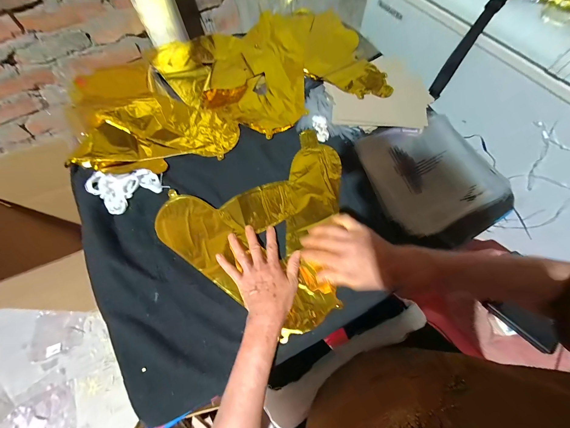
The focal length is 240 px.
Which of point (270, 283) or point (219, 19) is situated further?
point (219, 19)

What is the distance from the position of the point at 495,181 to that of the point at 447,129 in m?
0.14

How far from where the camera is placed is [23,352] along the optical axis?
1.04m

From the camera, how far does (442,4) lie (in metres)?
0.56

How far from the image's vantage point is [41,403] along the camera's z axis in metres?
0.97

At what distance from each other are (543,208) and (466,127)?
279mm

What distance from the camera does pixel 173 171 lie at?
0.54m

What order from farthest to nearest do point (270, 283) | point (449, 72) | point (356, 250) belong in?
1. point (449, 72)
2. point (270, 283)
3. point (356, 250)

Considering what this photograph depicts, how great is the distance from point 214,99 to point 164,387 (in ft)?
1.99

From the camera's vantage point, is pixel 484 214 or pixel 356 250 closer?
pixel 356 250

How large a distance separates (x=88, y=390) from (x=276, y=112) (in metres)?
1.34

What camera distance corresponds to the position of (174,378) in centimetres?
38.3

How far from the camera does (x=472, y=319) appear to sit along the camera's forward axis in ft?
2.00

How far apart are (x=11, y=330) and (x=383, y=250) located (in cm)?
158.3

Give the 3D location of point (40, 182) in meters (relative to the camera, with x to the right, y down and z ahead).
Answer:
(-1.112, -0.142, 1.096)

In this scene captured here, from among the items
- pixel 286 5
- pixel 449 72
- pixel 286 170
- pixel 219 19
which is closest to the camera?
pixel 286 170

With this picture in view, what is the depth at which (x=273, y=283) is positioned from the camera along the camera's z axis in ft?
1.31

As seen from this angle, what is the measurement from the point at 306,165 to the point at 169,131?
333mm

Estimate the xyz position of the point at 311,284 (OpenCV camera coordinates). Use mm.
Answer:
(48, 128, 433)

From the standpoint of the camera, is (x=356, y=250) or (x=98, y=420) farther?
(x=98, y=420)

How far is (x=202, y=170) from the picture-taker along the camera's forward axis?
0.54 m

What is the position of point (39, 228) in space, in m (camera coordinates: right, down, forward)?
(-0.978, 0.059, 0.958)

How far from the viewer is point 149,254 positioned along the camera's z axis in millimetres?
460
